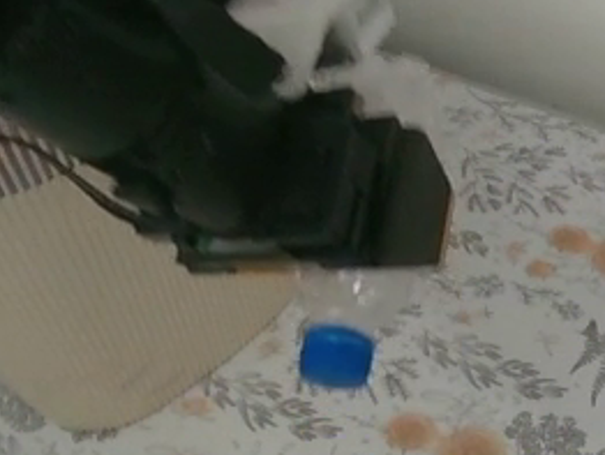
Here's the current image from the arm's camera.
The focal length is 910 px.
Prompt: How far back from the lens is the point at (232, 112)?
Response: 12.3 in.

Prompt: Is it the case that the point at (453, 153) is closer to the camera than the point at (70, 225)? (yes/no)
Response: No.

Prompt: How far from the camera would you say the point at (172, 19) is?
Response: 10.6 in.

Prompt: what is distance of the point at (541, 331) to the camera
Response: 23.2 in.

